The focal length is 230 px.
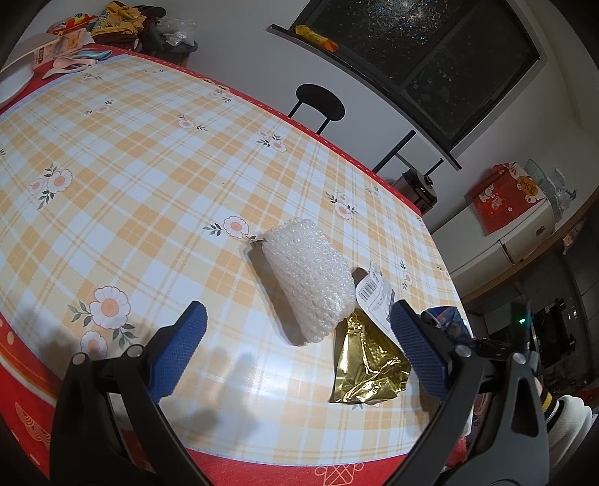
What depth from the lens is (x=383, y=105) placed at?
1.135 meters

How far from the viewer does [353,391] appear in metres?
0.198

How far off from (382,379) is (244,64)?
1392 millimetres

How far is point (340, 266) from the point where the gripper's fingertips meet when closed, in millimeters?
104

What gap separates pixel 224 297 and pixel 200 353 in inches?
2.35

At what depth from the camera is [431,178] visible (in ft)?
4.912

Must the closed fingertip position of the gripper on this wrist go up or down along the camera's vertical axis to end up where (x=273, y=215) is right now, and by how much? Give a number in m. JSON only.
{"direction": "up", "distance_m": 0.067}

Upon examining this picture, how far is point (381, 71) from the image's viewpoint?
41.57 inches

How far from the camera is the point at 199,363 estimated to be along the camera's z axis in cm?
15.8

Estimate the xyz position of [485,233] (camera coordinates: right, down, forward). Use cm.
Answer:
(134.0, -4.3, 126.9)

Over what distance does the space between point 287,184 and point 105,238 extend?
271mm

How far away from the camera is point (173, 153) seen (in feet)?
0.874

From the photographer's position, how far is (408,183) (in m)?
1.203

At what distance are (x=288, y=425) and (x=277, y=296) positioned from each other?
0.135 meters

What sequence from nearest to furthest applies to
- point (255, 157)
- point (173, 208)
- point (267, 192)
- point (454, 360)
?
point (454, 360) → point (173, 208) → point (267, 192) → point (255, 157)

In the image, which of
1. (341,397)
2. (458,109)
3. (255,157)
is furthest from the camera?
(458,109)

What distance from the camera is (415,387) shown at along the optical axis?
0.256 metres

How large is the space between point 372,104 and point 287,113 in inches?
19.82

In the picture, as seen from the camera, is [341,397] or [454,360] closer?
[454,360]

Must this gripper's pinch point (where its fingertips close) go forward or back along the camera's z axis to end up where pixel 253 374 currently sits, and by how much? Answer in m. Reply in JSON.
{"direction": "forward", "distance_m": 0.046}

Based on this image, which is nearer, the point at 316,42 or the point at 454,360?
the point at 454,360

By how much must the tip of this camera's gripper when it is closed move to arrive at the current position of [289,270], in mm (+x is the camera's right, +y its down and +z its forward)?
(-9, -5, 87)

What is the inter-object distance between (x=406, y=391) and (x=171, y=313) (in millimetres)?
308

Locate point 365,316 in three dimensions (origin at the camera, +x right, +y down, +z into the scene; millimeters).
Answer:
(76, 90, 251)

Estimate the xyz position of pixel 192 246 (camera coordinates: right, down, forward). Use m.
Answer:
(-0.108, 0.007, 0.216)

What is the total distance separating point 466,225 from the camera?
145.2 cm

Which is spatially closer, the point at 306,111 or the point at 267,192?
the point at 267,192
